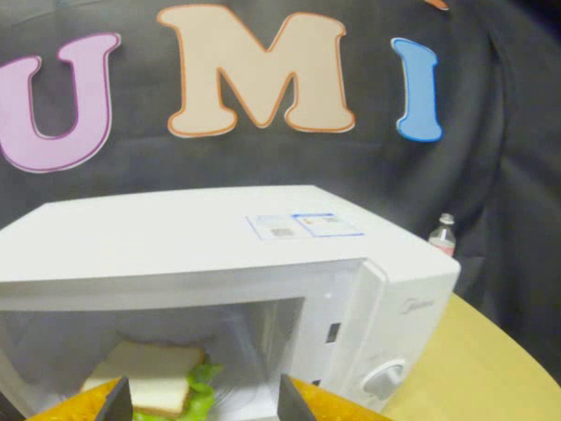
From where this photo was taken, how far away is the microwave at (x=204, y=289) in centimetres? 16.1 cm
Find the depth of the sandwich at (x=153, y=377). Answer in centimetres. 21.2 cm
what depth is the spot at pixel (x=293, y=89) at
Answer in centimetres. 50.6 cm
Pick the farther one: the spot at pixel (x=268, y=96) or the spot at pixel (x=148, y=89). the spot at pixel (x=268, y=96)
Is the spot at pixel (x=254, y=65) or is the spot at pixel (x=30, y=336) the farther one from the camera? the spot at pixel (x=254, y=65)
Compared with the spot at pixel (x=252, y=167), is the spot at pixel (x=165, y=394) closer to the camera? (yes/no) yes
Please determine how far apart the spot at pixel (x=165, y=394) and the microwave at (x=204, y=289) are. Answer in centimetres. 13.7 cm
